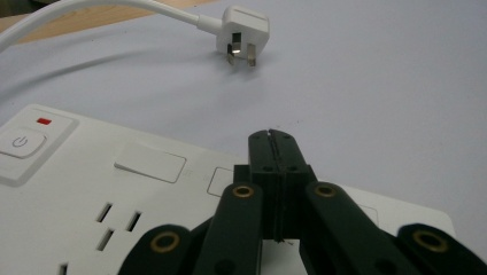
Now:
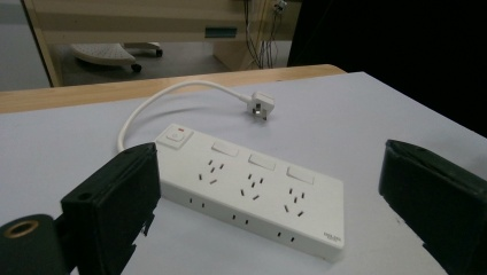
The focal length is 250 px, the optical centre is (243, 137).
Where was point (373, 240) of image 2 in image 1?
out of view
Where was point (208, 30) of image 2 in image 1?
out of view
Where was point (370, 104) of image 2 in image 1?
[434, 12]
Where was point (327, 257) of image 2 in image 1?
out of view
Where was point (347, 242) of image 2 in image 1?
out of view
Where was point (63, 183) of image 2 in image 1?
out of view
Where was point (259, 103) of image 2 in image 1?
[237, 32]
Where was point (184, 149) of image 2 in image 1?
[39, 180]
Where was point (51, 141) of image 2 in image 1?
out of view
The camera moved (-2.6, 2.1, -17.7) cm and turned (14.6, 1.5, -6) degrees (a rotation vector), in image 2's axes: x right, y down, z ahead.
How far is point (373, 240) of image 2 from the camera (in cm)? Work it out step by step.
Match in image 1: out of view, so can't triangulate
Depth by eye ~ 25.2 cm
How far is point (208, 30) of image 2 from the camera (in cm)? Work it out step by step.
Match in image 1: out of view, so can't triangulate
Depth by eye ~ 146.9 cm
